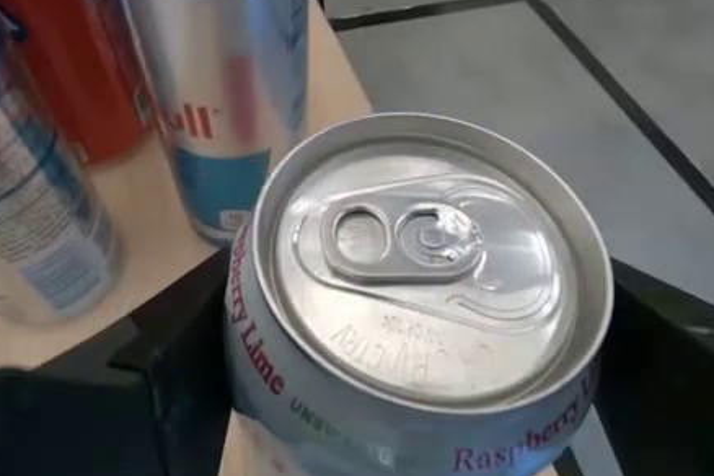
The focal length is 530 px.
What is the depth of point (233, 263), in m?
0.088
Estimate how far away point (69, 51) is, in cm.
19.5
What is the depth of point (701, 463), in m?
0.068
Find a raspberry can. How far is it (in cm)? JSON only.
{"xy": [418, 290], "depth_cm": 8.0}
